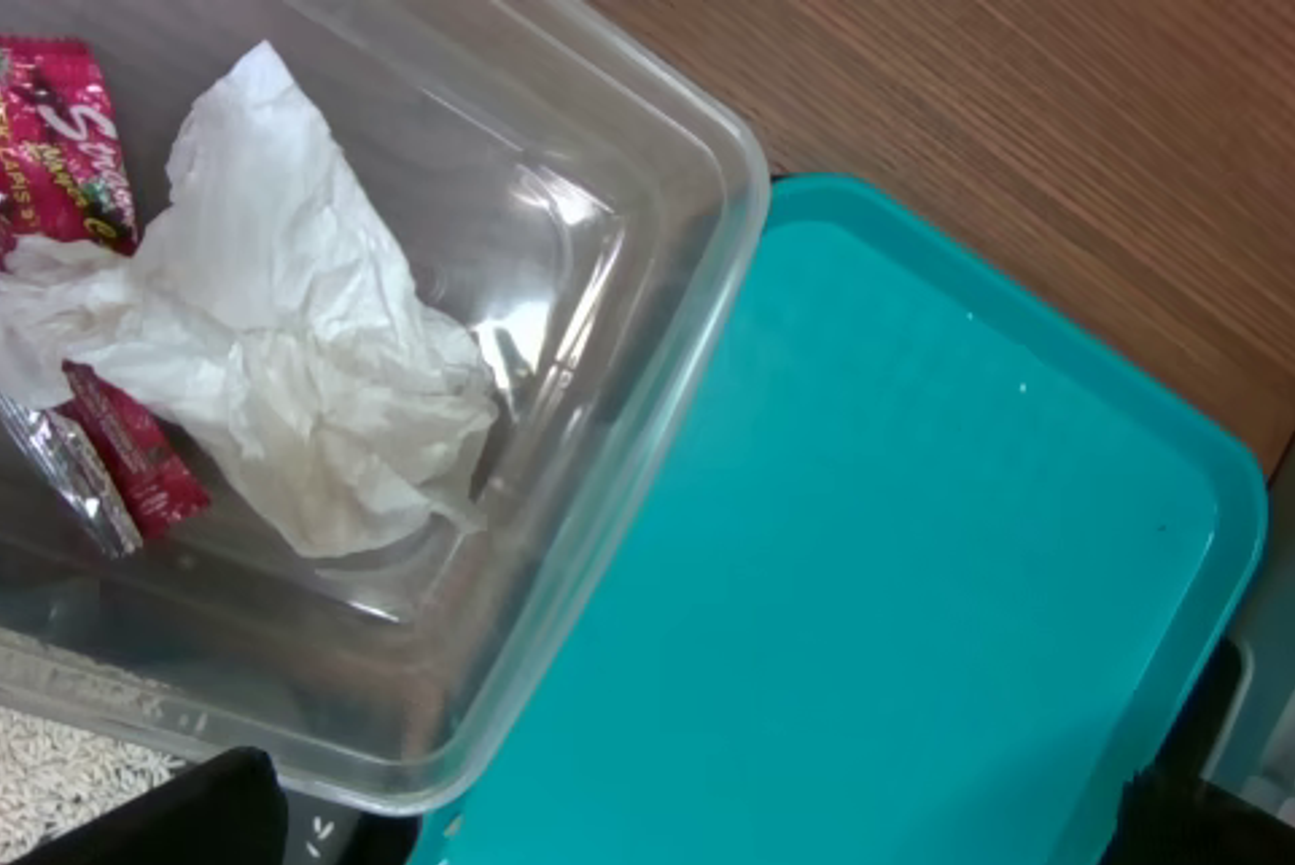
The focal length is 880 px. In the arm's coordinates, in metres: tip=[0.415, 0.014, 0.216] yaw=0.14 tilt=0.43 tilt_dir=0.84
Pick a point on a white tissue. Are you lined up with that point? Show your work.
White tissue: at (262, 327)
Where the gripper would land: (489, 473)
Offset right in the image ≈ -0.063 m
Offset up in the image ≈ 0.049 m
Image right, in the arm's axes = (cos(yaw), sin(yaw)) = (cos(0.14), sin(0.14)) = (0.990, 0.140)
Image up, in the arm's axes = (-sin(yaw), cos(yaw)) = (-0.140, 0.990)
Move = offset right × image right + offset up × image up = -0.063 × (0.990, 0.140) + 0.049 × (-0.140, 0.990) = (-0.069, 0.040) m
New position = tip + move = (0.415, 0.014) + (-0.069, 0.040) = (0.346, 0.054) m
Length of the move = √((-0.069)² + 0.040²) = 0.080 m
Lined up (within 0.02 m)? 0.080 ≥ 0.02, so no
